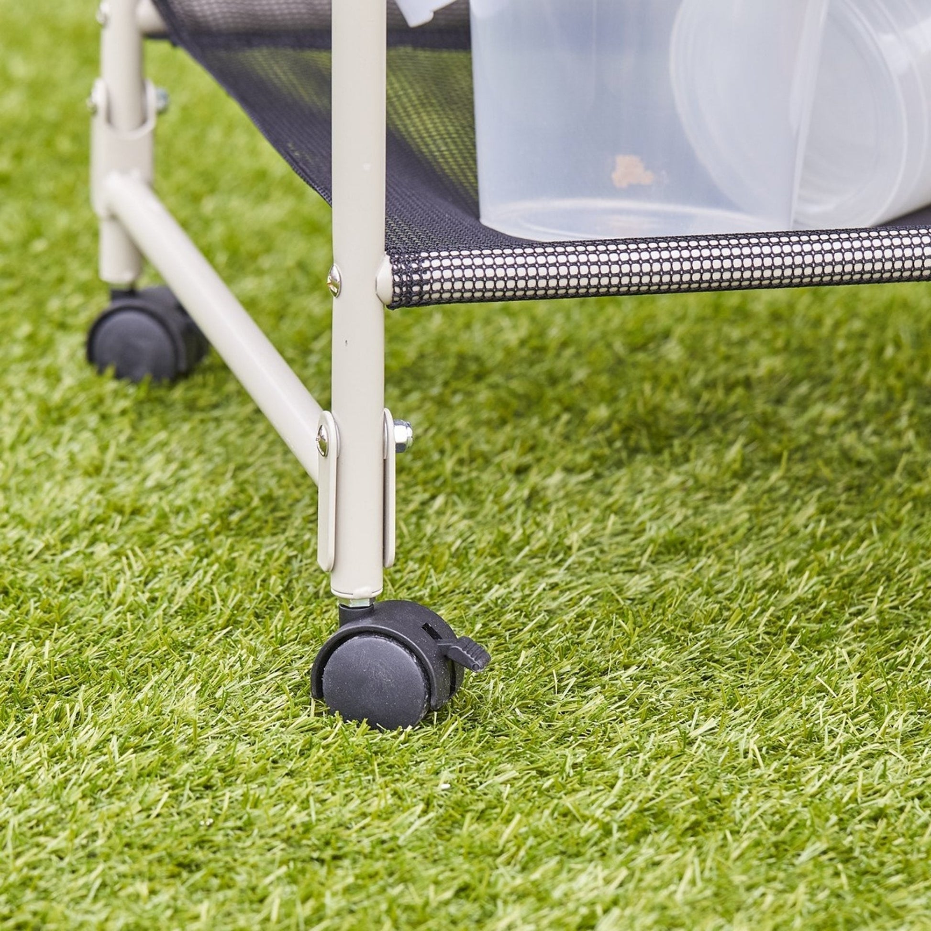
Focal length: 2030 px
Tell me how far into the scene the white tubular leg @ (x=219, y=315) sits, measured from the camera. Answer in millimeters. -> approx. 865mm
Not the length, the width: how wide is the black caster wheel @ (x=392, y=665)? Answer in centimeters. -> approx. 5cm
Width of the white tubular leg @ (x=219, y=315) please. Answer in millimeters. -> approx. 19mm
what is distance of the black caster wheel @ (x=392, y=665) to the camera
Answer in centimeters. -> approx. 73cm
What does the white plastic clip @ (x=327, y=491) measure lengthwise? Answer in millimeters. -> approx. 58mm
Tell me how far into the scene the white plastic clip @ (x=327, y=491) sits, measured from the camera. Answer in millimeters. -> approx. 731mm
